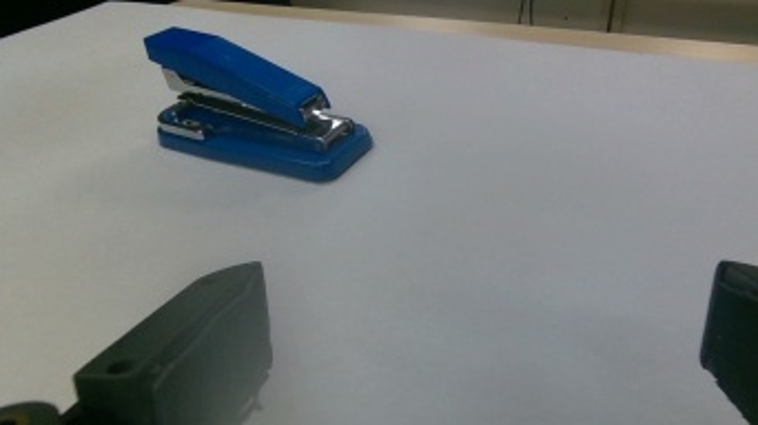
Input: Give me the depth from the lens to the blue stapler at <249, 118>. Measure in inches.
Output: It's roughly 10in from the lens.
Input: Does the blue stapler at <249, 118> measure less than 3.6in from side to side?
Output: Yep
